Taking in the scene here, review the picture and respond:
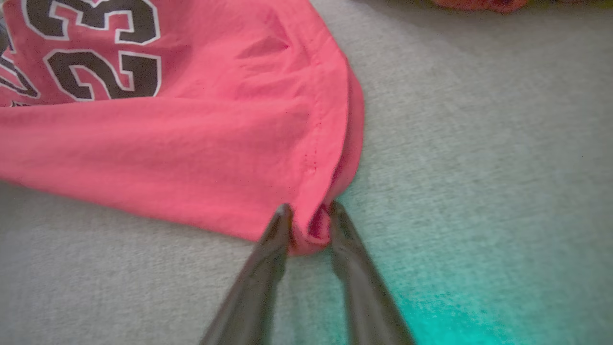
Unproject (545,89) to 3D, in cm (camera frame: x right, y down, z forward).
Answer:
(10.6, -4.6, 10.0)

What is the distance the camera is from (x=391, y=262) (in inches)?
3.23

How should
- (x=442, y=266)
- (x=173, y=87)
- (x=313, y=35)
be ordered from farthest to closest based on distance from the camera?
(x=173, y=87)
(x=313, y=35)
(x=442, y=266)

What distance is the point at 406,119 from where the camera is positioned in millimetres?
109

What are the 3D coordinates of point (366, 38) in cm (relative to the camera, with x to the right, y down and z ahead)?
(3.8, -9.8, 14.8)

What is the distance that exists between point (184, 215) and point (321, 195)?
0.208ft

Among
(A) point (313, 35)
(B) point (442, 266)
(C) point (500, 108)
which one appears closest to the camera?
(B) point (442, 266)

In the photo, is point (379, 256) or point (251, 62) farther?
point (251, 62)

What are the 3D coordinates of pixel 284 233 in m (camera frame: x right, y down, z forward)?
(-0.008, 0.015, 0.083)

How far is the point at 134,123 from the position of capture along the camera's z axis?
0.421 feet

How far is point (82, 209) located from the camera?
0.131 metres

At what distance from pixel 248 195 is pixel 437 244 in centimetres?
7.7

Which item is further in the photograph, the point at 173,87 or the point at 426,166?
the point at 173,87

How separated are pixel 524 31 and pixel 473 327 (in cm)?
15.5

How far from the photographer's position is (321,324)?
0.078 metres

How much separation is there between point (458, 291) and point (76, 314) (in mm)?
157

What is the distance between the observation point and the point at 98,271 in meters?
0.109

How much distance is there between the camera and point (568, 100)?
0.308ft

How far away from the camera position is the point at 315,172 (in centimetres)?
10.1

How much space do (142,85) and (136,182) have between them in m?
0.096

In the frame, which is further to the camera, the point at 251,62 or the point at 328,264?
the point at 251,62

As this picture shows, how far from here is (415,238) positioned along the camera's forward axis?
0.084 metres

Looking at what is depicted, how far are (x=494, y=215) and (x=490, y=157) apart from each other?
0.025 metres
